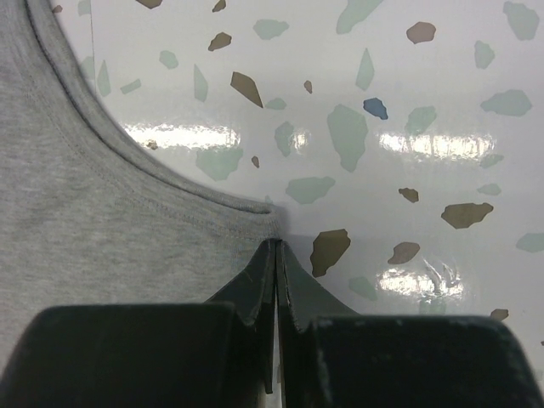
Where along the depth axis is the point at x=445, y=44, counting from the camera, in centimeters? Roughly 12.6cm from the viewpoint.
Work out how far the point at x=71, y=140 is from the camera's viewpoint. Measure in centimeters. 15.6cm, roughly.
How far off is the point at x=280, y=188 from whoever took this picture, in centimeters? Around 14.7cm.
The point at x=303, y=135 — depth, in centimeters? Roughly 14.1cm.
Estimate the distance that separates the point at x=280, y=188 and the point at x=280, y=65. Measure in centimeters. Straight line: 5.1cm.
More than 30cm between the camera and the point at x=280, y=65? no
